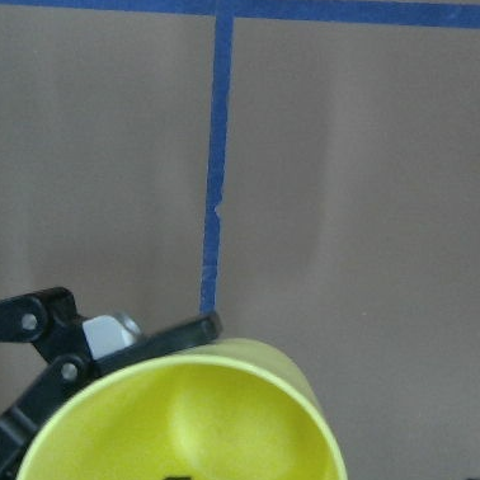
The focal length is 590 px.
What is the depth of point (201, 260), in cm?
32.1
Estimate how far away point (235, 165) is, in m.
0.304
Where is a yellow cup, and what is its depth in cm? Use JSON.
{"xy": [224, 414], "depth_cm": 21.0}
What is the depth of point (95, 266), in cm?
34.9
